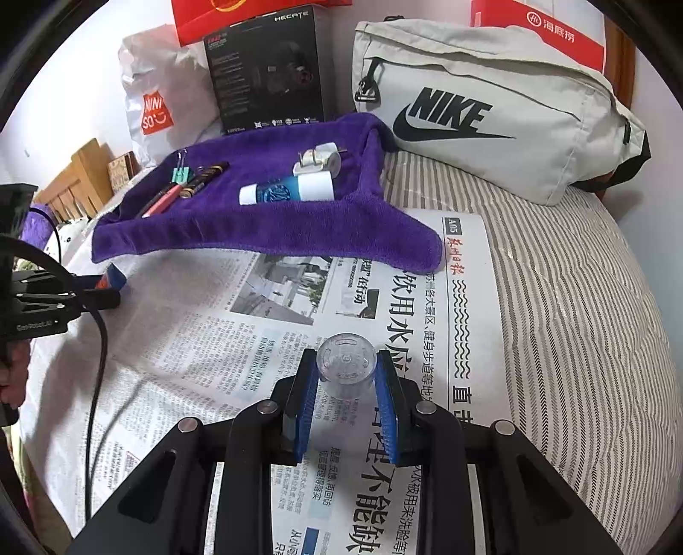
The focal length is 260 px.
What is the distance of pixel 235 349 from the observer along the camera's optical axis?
146 millimetres

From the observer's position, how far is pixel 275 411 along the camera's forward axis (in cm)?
7.0

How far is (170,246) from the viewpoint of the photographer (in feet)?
0.685

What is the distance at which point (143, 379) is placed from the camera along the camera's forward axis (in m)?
0.127

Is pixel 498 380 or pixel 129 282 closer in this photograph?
pixel 498 380

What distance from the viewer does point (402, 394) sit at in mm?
79

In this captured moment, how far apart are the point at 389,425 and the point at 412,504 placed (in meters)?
0.063

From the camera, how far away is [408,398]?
0.078 metres

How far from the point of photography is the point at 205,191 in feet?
0.886

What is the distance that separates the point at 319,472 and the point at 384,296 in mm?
108

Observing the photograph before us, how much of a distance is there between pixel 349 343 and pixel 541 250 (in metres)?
0.193

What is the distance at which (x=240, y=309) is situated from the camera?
0.165 m

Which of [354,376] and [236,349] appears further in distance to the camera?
[236,349]

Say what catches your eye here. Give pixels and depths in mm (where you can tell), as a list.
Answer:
- grey Nike bag (491, 107): 188 mm
- newspaper (239, 342): 149 mm
- clear plastic cap (347, 367)

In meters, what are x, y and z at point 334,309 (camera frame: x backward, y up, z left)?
(-0.160, -0.012, 0.008)

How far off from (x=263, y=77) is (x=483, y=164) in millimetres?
371

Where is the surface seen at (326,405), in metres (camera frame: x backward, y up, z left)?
(-0.121, -0.057, 0.010)
